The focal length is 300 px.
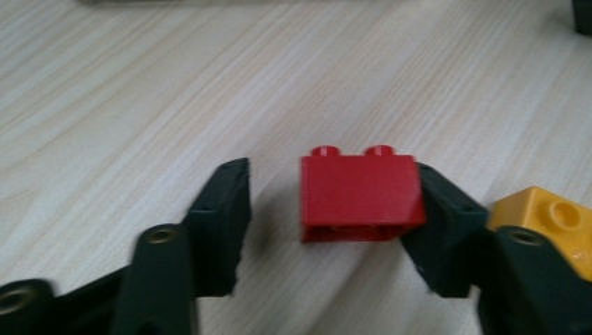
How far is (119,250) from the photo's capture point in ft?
0.345

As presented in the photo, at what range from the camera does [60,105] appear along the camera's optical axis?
5.02 inches

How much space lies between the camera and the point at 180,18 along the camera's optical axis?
0.145m

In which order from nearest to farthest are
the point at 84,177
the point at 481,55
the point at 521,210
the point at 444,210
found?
the point at 444,210
the point at 521,210
the point at 84,177
the point at 481,55

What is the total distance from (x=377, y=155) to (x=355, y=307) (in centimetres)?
5.1

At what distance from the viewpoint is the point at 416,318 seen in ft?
0.317

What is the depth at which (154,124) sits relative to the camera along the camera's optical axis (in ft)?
0.406

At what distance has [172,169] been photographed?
0.116 metres

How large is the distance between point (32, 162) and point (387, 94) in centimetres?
14.5

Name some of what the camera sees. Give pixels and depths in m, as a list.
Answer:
- red two-stud brick (359, 196): 0.076 m

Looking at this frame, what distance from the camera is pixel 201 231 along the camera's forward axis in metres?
0.067

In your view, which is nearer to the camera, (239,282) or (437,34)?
(239,282)

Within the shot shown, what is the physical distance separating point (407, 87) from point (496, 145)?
0.139 ft

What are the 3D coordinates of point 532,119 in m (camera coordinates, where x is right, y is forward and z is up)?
(0.097, 0.124, 0.020)

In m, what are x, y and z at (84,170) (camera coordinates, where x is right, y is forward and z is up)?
(-0.082, 0.116, -0.001)

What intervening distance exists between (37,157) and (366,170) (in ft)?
0.417

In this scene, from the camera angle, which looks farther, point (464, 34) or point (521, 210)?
point (464, 34)

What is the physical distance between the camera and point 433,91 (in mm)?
129
